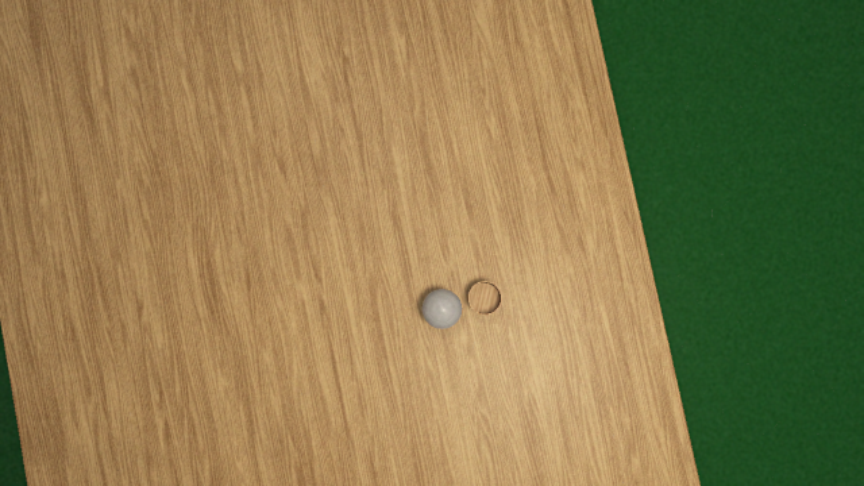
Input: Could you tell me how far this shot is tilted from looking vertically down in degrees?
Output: 4
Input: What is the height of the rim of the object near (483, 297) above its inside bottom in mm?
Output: 24
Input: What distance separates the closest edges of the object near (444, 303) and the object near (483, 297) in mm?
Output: 11
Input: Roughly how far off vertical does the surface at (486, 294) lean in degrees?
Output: 89
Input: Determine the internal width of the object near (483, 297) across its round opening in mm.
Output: 45
